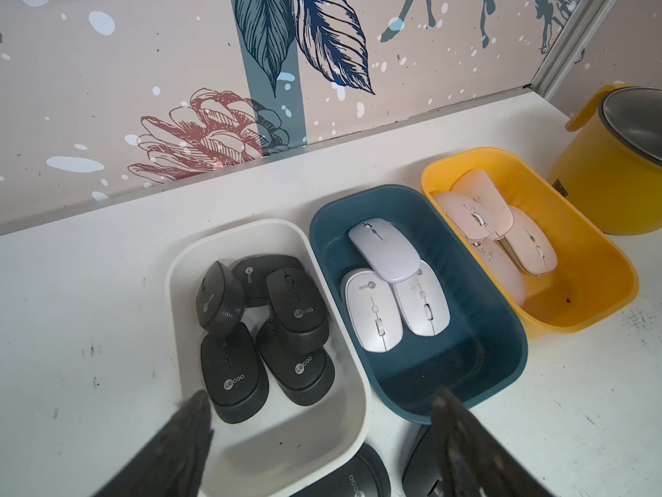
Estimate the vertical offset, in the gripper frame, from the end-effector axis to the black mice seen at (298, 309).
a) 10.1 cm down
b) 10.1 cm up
a
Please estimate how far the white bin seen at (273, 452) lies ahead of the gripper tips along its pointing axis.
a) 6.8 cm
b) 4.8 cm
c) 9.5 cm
c
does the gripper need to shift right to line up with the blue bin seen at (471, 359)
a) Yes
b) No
a
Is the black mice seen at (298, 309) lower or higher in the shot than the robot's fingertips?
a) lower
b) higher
b
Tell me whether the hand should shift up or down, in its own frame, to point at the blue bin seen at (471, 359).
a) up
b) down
b
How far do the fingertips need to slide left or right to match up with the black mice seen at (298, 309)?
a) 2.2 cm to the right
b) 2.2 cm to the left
b
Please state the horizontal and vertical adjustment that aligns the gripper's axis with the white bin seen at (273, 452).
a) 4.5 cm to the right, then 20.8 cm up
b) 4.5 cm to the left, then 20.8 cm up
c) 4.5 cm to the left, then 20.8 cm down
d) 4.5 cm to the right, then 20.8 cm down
c
